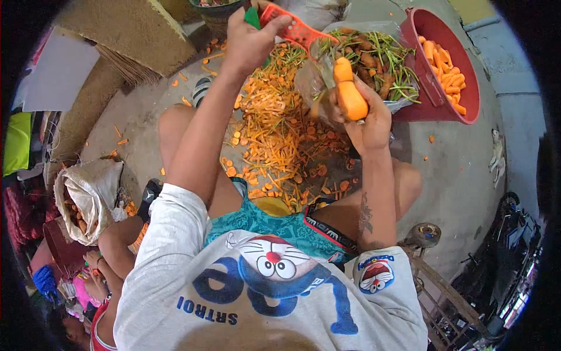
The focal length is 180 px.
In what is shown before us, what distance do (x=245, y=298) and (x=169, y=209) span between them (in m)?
0.167

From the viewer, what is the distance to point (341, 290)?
215 millimetres

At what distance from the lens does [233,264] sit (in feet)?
0.730

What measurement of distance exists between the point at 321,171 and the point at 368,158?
0.574 metres

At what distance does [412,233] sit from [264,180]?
0.999m

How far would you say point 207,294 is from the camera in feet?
0.532

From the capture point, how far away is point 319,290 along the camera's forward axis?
0.702 ft

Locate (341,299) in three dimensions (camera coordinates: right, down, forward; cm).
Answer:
(8.9, 16.8, 19.6)

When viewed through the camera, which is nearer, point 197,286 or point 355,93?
point 197,286

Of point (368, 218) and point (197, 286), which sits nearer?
point (197, 286)

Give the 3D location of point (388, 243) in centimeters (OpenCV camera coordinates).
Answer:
(22.4, 13.2, 29.5)

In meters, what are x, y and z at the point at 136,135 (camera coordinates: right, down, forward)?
(-0.785, -0.240, 0.749)

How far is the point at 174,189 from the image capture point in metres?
0.250

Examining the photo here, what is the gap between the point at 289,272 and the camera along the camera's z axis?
0.250m

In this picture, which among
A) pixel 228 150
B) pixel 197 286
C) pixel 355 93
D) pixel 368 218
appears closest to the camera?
pixel 197 286

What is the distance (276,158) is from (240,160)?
6.52 inches

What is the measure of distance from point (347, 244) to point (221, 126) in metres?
0.375

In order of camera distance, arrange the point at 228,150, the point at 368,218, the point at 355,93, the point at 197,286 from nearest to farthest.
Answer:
1. the point at 197,286
2. the point at 355,93
3. the point at 368,218
4. the point at 228,150

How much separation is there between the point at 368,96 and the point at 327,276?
275mm

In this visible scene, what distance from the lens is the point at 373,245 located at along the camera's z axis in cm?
31.0

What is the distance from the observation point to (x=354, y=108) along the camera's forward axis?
225 millimetres

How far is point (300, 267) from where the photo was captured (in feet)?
0.845
